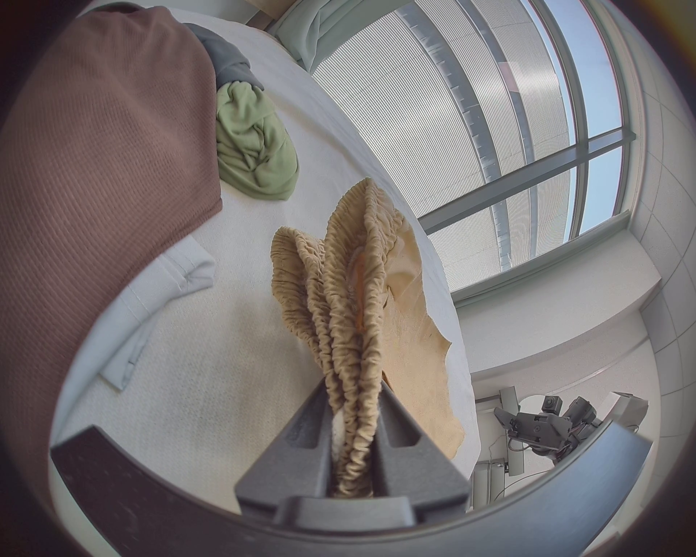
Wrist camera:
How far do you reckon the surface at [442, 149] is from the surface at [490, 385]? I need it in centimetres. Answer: 251.4 cm.
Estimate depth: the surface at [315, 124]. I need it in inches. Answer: 12.1 in.
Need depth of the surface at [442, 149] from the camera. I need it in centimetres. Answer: 96.5 cm.
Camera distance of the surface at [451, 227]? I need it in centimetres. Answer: 134.9 cm.
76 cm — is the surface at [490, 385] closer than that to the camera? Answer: No.
